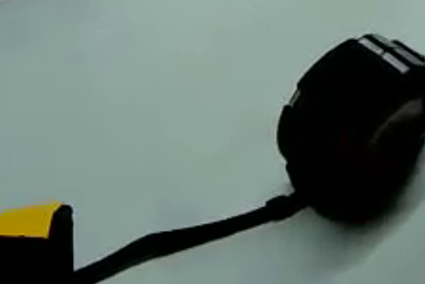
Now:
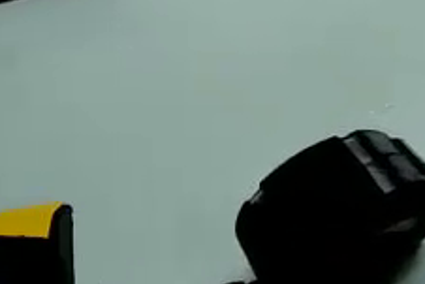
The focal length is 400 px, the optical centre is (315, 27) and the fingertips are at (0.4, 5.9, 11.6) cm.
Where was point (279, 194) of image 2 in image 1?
[316, 90]
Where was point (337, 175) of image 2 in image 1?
[360, 66]
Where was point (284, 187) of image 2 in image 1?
[319, 83]
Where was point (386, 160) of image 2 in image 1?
[394, 51]
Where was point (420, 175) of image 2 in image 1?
[422, 62]
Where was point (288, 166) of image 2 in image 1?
[317, 66]
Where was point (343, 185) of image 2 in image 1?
[366, 72]
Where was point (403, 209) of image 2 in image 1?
[413, 91]
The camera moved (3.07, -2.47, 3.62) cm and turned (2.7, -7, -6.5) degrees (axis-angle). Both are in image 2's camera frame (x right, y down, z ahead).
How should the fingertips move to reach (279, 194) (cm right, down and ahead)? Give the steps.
Match in image 1: (316, 90)
Lens distortion: too large to triangulate
Depth by eye: about 13.5 cm
Right of the camera: about -1.3 cm
Down from the camera: about 6.0 cm
From the fingertips = (right, down, depth) - fingertips = (-1.3, 6.0, 13.5) - (0.4, 5.9, 11.6) = (-1.7, 0.1, 1.9) cm
If I closed now, would that point be between the fingertips? no
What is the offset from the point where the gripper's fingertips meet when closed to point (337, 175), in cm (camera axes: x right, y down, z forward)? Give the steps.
Match in image 1: (360, 66)
Lens distortion: too large to triangulate
Depth by eye: about 13.4 cm
Right of the camera: about 0.8 cm
Down from the camera: about 5.2 cm
From the fingertips = (right, down, depth) - fingertips = (0.8, 5.2, 13.4) - (0.4, 5.9, 11.6) = (0.4, -0.7, 1.8) cm
If I closed now, would that point be between the fingertips? no
